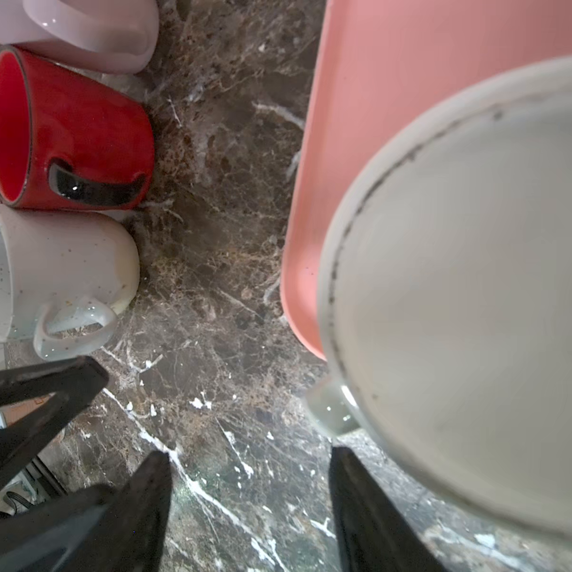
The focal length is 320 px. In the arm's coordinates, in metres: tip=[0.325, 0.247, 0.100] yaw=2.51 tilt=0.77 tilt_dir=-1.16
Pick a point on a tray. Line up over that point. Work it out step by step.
Tray: pixel (402, 52)
Spot straight below the gripper: (358, 375)
Gap right in the image: about 0.015 m
Gap up in the image: about 0.136 m
Image right, in the arm's axes = (cos(yaw), sin(yaw)) = (cos(2.51), sin(2.51)) = (-0.807, 0.590)
Image up, in the arm's axes = (-sin(yaw), cos(yaw)) = (-0.590, -0.807)
Move = gap right * image right + gap up * image up = 0.015 * (-0.807, 0.590) + 0.136 * (-0.590, -0.807) = (-0.092, -0.101) m
Goal = tip + move = (0.325, 0.247) + (-0.092, -0.101) = (0.233, 0.146) m
Length of the move = sqrt((-0.092)^2 + (-0.101)^2) = 0.137 m
Lined up already (within 0.02 m)? 0.137 >= 0.02, so no
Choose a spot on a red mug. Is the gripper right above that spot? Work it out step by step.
Red mug: pixel (68, 132)
Spot straight below the gripper: (358, 375)
Gap right in the image: about -0.152 m
Gap up in the image: about 0.123 m
Image right, in the arm's axes = (cos(yaw), sin(yaw)) = (cos(2.51), sin(2.51)) = (-0.807, 0.590)
Image up, in the arm's axes = (-sin(yaw), cos(yaw)) = (-0.590, -0.807)
Move = gap right * image right + gap up * image up = -0.152 * (-0.807, 0.590) + 0.123 * (-0.590, -0.807) = (0.050, -0.189) m
Goal = tip + move = (0.325, 0.247) + (0.050, -0.189) = (0.375, 0.058) m
Length of the move = sqrt(0.050^2 + (-0.189)^2) = 0.196 m
Lined up (within 0.02 m)? 0.196 >= 0.02, so no
